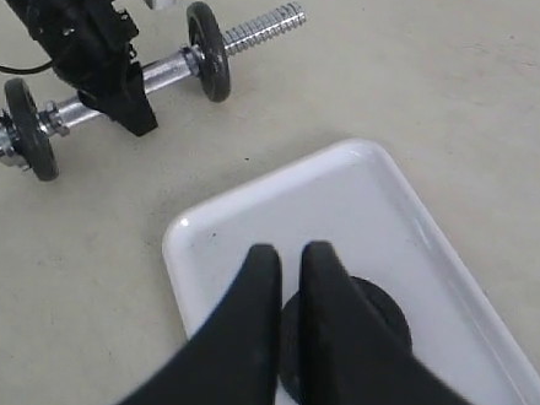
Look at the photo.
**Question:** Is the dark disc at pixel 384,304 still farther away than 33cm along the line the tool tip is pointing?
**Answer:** No

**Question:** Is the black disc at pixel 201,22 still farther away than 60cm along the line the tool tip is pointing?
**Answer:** No

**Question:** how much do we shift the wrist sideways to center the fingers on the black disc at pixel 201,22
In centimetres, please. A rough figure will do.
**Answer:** 7 left

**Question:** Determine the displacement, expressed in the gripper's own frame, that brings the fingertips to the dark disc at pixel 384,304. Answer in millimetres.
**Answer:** 66 right; 191 down; 246 forward

